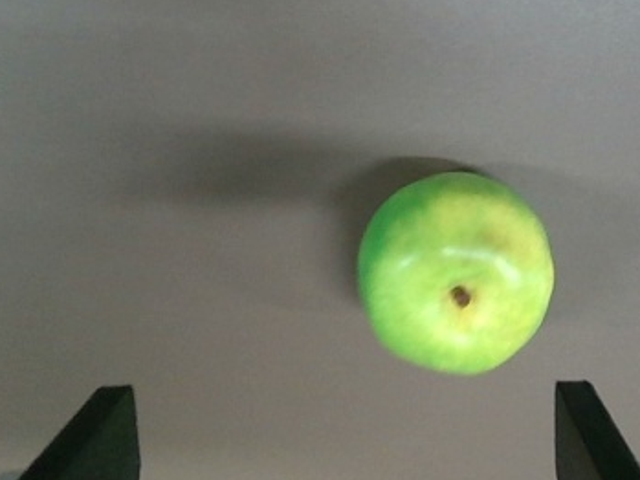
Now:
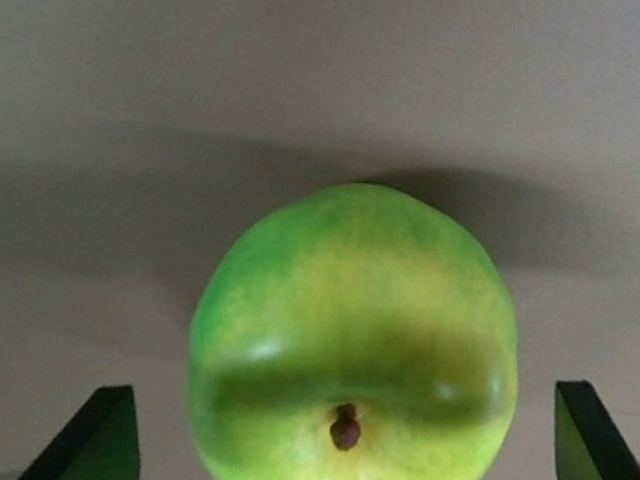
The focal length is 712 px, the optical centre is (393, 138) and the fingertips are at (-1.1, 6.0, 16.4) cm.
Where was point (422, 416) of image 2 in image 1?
[505, 284]
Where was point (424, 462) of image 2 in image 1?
[507, 310]
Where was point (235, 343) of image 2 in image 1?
[401, 248]
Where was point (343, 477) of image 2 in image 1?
[462, 326]
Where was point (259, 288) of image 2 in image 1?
[410, 219]
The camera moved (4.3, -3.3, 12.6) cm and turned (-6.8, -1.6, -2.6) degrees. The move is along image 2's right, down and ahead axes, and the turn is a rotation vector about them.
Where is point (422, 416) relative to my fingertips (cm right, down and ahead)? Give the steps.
In image 1: (505, 284)
Lens distortion: small
Without the rotation = (505, 284) rotated by (6.8, 1.6, 2.6) degrees = (519, 203)
Shift in y = 203 − 416 = -213 px
Pixels from centre = 203 − 138 = 65 px
Depth = (focal length × move down − pixels from centre × move ahead) / shift = (712 × (-3.3) − 65 × 12.6) / (-213) = (-2349.6 − 819) / (-213) = -3168.6 / (-213) = 14.9 cm
Right of the camera = (x − centre x) × depth / focal length = (422 − 393) × 14.9 / 712 = 0.6 cm
Down from the camera = (y − centre y) × depth / focal length = (416 − 138) × 14.9 / 712 = 5.8 cm
Offset = (right, down, depth) − fingertips = (0.6, 5.8, 14.9) − (-1.1, 6.0, 16.4) = (1.7, -0.2, -1.5) cm
If I closed now, would that point be between the fingertips? yes
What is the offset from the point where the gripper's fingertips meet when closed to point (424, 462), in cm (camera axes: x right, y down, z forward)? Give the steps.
In image 1: (507, 310)
Lens distortion: small
Without the rotation = (507, 310) rotated by (6.8, 1.6, 2.6) degrees = (519, 229)
Shift in y = 229 − 462 = -233 px
Pixels from centre = 229 − 138 = 91 px
Depth = (focal length × move down − pixels from centre × move ahead) / shift = (712 × (-3.3) − 91 × 12.6) / (-233) = (-2349.6 − 1146.6) / (-233) = -3496.2 / (-233) = 15.0 cm
Right of the camera = (x − centre x) × depth / focal length = (424 − 393) × 15.0 / 712 = 0.7 cm
Down from the camera = (y − centre y) × depth / focal length = (462 − 138) × 15.0 / 712 = 6.8 cm
Offset = (right, down, depth) − fingertips = (0.7, 6.8, 15.0) − (-1.1, 6.0, 16.4) = (1.8, 0.8, -1.4) cm
If I closed now, would that point be between the fingertips? yes
